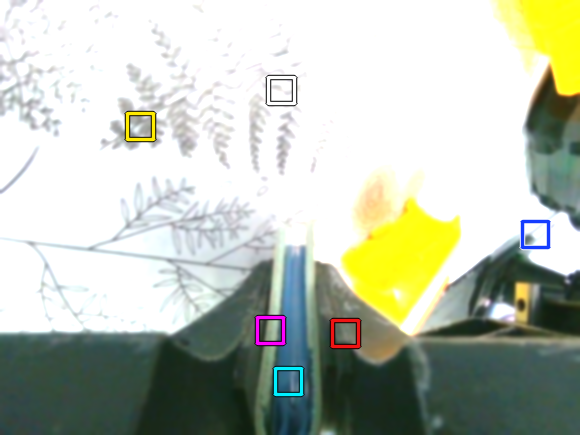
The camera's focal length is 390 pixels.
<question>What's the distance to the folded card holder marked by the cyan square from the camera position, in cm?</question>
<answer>About 8.5 cm.</answer>
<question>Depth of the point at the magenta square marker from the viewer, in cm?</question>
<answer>About 9.0 cm.</answer>
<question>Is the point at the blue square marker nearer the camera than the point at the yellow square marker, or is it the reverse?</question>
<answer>The point at the yellow square marker.</answer>
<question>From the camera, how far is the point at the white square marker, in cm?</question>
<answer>About 13.0 cm.</answer>
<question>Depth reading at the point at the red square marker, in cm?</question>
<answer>About 7.8 cm.</answer>
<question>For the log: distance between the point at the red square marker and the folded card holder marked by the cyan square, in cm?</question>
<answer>About 1.8 cm.</answer>
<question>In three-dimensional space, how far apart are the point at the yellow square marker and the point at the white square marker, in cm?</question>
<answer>About 5.0 cm.</answer>
